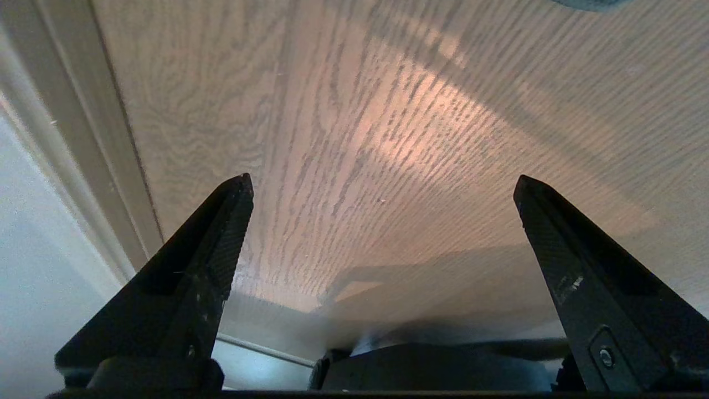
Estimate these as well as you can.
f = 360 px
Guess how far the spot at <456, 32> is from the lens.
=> about 19 cm
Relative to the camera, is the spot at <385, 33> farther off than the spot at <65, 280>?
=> nope
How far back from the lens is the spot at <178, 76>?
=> about 25 cm
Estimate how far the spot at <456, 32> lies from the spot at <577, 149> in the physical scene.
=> about 12 cm
